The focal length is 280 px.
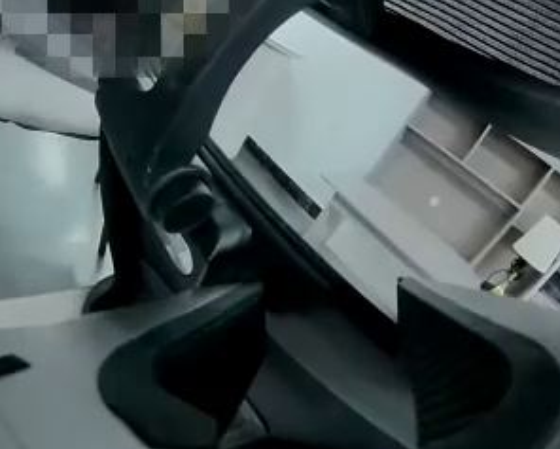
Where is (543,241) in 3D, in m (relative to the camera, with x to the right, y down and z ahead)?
(0.931, 0.123, 0.799)

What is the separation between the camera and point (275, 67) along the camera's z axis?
135.8 centimetres

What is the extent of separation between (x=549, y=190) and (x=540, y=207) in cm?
8.0

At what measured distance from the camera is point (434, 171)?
3.864ft

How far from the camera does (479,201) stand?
1073mm

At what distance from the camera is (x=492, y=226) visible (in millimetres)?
1048

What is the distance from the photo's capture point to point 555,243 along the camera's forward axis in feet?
2.513

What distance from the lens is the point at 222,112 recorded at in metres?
1.414

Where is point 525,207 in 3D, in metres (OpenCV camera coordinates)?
(0.970, -0.012, 0.914)

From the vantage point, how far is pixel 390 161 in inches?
50.67

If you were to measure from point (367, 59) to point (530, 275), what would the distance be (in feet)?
4.079

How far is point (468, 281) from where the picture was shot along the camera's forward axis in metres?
0.985

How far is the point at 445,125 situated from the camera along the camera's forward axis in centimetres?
107.5

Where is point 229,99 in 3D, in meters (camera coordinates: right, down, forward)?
(-0.275, -0.630, 1.381)
